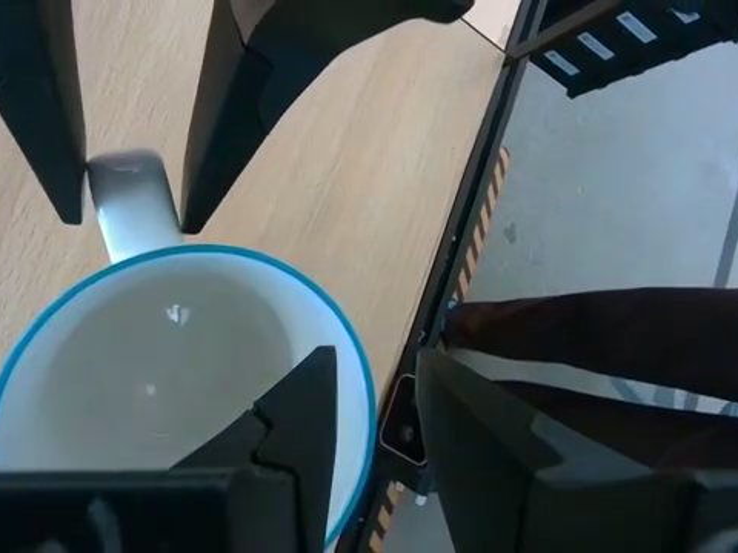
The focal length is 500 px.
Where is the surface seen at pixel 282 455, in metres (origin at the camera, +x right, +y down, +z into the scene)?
(-0.011, 0.022, 0.060)

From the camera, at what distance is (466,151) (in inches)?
10.73

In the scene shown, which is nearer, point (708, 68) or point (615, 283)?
point (615, 283)

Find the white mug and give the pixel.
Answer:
(169, 383)

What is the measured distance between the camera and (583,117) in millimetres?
1478

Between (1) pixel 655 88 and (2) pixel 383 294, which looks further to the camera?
(1) pixel 655 88

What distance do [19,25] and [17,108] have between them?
0.052 feet

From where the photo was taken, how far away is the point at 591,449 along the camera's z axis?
6.5 centimetres

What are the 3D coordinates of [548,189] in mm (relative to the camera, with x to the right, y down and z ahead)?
(493, -240, 1417)

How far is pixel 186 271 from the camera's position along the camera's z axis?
11.4 cm

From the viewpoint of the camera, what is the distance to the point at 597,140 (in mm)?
1505

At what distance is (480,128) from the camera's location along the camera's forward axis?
28.1cm

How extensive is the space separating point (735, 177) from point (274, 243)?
6.877 ft

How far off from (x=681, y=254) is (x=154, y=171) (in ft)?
6.232

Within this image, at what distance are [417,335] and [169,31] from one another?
0.205m

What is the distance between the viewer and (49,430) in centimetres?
11.3

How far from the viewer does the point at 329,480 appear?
8.6 cm

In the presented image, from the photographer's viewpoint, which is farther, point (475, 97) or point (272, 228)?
point (475, 97)
